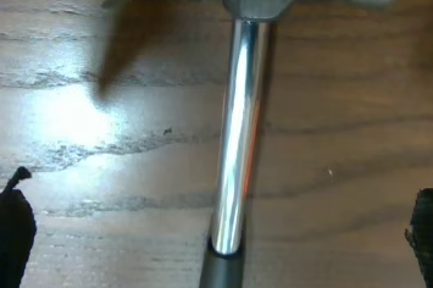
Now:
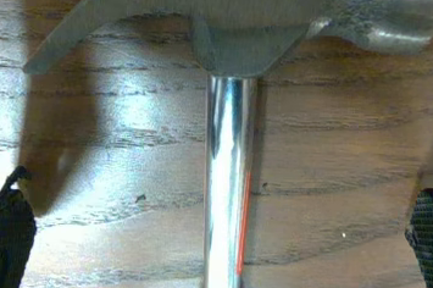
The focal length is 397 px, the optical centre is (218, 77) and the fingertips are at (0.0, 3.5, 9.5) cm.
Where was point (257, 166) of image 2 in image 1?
[264, 107]
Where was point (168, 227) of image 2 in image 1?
[187, 159]
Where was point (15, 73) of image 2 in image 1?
[80, 19]
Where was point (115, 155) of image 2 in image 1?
[150, 93]
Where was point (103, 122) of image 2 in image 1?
[145, 63]
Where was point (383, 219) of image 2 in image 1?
[362, 159]
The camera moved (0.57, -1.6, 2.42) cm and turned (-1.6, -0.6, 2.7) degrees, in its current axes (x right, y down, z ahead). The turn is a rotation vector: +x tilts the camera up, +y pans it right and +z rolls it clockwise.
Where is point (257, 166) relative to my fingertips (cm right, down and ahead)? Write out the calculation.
In image 1: (264, 107)
Lens distortion: small
With the camera's turn undone = (264, 107) rotated by (1.6, 0.6, -2.7) degrees = (269, 94)
Disparity in y = 94 - 166 = -72 px
Pixels from centre = 94 - 77 = 17 px
Depth = (focal length * move down - pixels from centre * move ahead) / disparity = (397 * (-1.6) - 17 * 2.42) / (-72) = (-635.2 - 41.14) / (-72) = -676.34 / (-72) = 9.4 cm
Right of the camera = (x - centre x) * depth / focal length = (257 - 218) * 9.4 / 397 = 0.9 cm
Down from the camera = (y - centre y) * depth / focal length = (166 - 77) * 9.4 / 397 = 2.1 cm
Offset = (right, down, depth) - fingertips = (0.9, 2.1, 9.4) - (0.0, 3.5, 9.5) = (0.9, -1.4, -0.1) cm
If I closed now, would that point be between the fingertips? maybe
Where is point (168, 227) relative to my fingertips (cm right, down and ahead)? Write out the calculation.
In image 1: (187, 159)
Lens distortion: small
With the camera's turn undone = (187, 159) rotated by (1.6, 0.6, -2.7) degrees = (195, 149)
Disparity in y = 149 - 227 = -78 px
Pixels from centre = 149 - 77 = 72 px
Depth = (focal length * move down - pixels from centre * move ahead) / disparity = (397 * (-1.6) - 72 * 2.42) / (-78) = (-635.2 - 174.24) / (-78) = -809.44 / (-78) = 10.4 cm
Right of the camera = (x - centre x) * depth / focal length = (168 - 218) * 10.4 / 397 = -1.3 cm
Down from the camera = (y - centre y) * depth / focal length = (227 - 77) * 10.4 / 397 = 3.9 cm
Offset = (right, down, depth) - fingertips = (-1.3, 3.9, 10.4) - (0.0, 3.5, 9.5) = (-1.3, 0.4, 0.9) cm
If I closed now, would that point be between the fingertips? maybe
